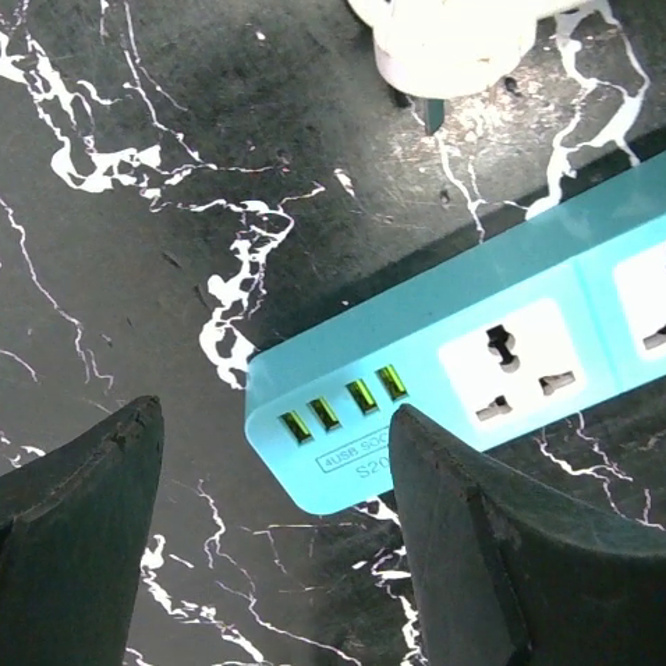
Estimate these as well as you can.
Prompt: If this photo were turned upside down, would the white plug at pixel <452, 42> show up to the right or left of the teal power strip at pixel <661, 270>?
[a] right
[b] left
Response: [a]

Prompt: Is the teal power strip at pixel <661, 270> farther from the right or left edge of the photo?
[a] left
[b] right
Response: [a]

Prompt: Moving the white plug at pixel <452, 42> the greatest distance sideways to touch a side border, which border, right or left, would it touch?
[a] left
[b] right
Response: [a]

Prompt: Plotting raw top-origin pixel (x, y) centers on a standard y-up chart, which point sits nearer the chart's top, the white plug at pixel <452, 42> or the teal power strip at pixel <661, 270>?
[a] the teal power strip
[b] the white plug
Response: [a]

